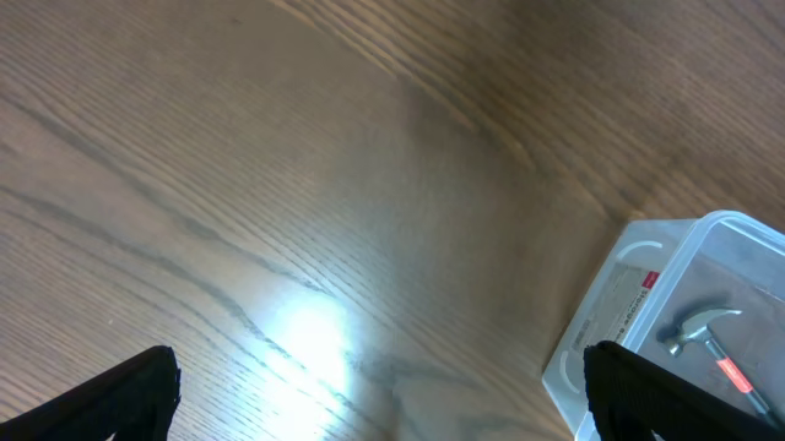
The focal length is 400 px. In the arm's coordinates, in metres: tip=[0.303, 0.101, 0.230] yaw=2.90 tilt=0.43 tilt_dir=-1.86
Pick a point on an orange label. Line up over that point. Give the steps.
Orange label: at (729, 368)
Going straight down, the gripper lands at: (387, 253)
Error right in the picture: about 0.291 m
Error up in the picture: about -0.094 m
Picture right, in the arm's axes = (cos(yaw), sin(yaw)) = (cos(2.90), sin(2.90)) = (-0.971, 0.239)
Picture up, in the arm's axes = (-sin(yaw), cos(yaw)) = (-0.239, -0.971)
Move = error right * picture right + error up * picture up = 0.291 * (-0.971, 0.239) + (-0.094) * (-0.239, -0.971) = (-0.260, 0.161) m
Goal = tip + move = (0.303, 0.101) + (-0.260, 0.161) = (0.043, 0.262) m
Length of the move = sqrt((-0.260)^2 + 0.161^2) = 0.306 m
Lined up to begin with (within 0.02 m)? 0.306 >= 0.02, so no
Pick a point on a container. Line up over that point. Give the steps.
Container: at (734, 262)
Going straight down, the gripper lands at: (387, 253)
Error right in the picture: about 0.290 m
Error up in the picture: about -0.004 m
Picture right, in the arm's axes = (cos(yaw), sin(yaw)) = (cos(2.90), sin(2.90)) = (-0.971, 0.239)
Picture up, in the arm's axes = (-sin(yaw), cos(yaw)) = (-0.239, -0.971)
Move = error right * picture right + error up * picture up = 0.290 * (-0.971, 0.239) + (-0.004) * (-0.239, -0.971) = (-0.281, 0.073) m
Goal = tip + move = (0.303, 0.101) + (-0.281, 0.073) = (0.022, 0.174) m
Length of the move = sqrt((-0.281)^2 + 0.073^2) = 0.290 m
Lined up to begin with (within 0.02 m)? 0.290 >= 0.02, so no
